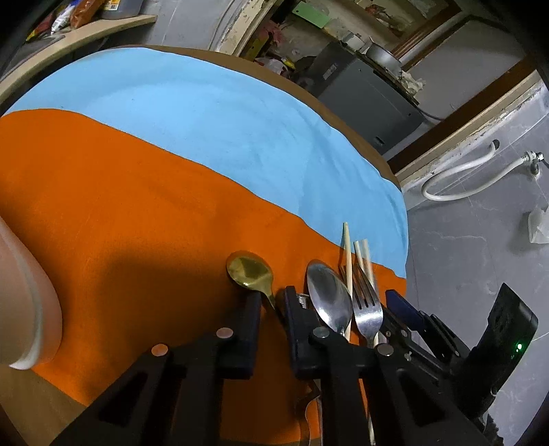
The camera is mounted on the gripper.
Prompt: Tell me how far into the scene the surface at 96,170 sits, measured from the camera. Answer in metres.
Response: 0.083 metres

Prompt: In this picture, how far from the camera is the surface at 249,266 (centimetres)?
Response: 11.6 centimetres

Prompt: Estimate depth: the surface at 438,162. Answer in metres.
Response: 0.514 metres

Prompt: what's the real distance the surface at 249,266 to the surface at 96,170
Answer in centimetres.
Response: 10.7 centimetres

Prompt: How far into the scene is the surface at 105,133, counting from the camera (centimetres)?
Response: 8.9 centimetres

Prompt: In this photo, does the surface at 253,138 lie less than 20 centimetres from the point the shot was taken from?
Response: yes

